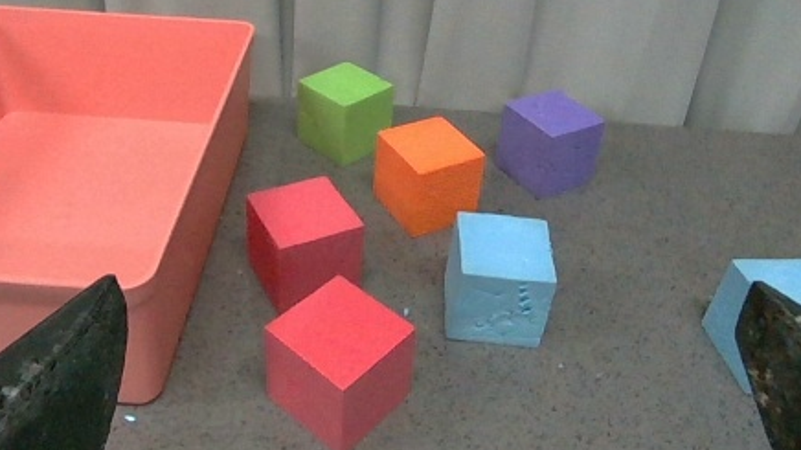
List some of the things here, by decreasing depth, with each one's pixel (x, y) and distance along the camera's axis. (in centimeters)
- green cube: [342, 107]; 60.9 cm
- purple cube: [550, 144]; 58.0 cm
- orange cube: [427, 171]; 52.4 cm
- red cube: [302, 236]; 46.0 cm
- light blue cube: [500, 274]; 44.1 cm

